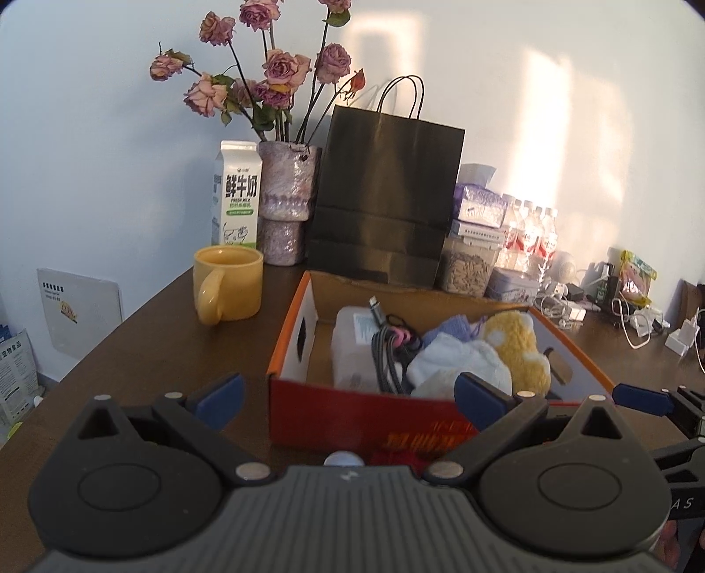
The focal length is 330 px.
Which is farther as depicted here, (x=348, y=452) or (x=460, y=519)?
(x=348, y=452)

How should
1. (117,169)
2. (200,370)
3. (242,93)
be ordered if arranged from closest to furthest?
1. (200,370)
2. (242,93)
3. (117,169)

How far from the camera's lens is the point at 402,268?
645 mm

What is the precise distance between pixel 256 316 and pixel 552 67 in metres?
0.89

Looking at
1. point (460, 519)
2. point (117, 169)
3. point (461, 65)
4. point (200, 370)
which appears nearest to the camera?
point (460, 519)

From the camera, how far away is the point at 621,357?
1.576 ft

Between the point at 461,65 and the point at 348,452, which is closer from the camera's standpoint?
the point at 348,452

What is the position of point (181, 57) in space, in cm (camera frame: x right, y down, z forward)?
(-31.6, -44.2, 43.6)

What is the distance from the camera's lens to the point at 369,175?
23.28 inches

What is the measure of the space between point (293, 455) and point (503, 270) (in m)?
0.61

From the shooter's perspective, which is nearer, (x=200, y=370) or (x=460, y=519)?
(x=460, y=519)

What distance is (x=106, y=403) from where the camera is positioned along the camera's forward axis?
0.07 meters

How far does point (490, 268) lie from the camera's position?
641mm

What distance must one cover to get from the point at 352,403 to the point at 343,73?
1.654 feet

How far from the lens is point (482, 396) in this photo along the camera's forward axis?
11.1cm

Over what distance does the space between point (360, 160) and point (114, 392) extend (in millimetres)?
540

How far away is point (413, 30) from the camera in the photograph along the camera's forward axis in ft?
1.83

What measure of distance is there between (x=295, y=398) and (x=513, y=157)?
733mm

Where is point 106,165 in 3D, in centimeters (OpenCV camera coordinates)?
(-65.6, -34.8, 65.7)

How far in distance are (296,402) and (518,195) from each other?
28.55 inches

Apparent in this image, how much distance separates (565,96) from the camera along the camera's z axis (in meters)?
0.59

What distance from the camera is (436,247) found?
627mm

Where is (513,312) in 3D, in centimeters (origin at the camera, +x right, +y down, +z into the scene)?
(16.9, 1.9, 31.0)
